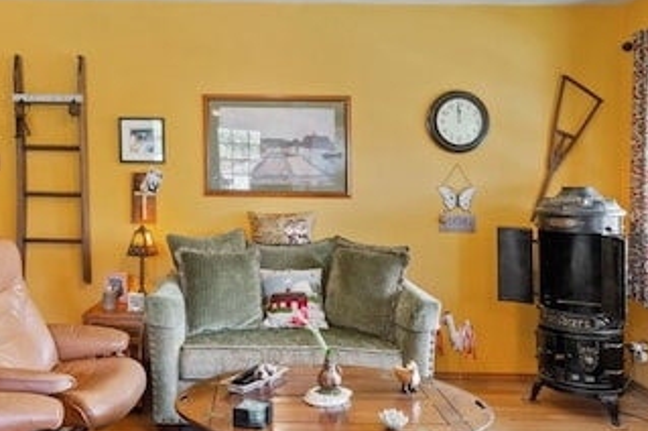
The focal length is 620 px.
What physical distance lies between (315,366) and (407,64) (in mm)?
2299

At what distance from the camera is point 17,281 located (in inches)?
115

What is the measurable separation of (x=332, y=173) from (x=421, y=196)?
64cm

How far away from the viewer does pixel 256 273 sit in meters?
3.80

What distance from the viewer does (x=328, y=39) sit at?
434 centimetres

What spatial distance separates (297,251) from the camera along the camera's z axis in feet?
13.4

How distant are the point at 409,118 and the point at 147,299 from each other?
2208mm

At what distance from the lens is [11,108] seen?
4051 mm

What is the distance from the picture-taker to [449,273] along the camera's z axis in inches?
178

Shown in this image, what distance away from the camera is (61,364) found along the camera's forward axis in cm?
296

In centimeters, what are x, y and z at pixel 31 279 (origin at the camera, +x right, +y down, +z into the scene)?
(-203, 44, 413)

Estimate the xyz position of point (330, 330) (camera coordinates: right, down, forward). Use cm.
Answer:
(2, 67, 373)

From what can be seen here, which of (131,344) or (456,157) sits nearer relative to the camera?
(131,344)

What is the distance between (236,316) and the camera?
3644 mm

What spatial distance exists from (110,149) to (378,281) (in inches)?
79.5

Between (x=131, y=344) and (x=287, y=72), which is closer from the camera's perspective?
(x=131, y=344)

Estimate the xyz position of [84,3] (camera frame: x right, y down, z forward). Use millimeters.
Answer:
(-1652, -1463, 4068)

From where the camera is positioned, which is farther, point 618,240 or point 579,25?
point 579,25

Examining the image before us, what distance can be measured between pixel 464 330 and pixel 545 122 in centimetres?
156

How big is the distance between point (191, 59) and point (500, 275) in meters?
2.54

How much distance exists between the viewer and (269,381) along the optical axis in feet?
8.90
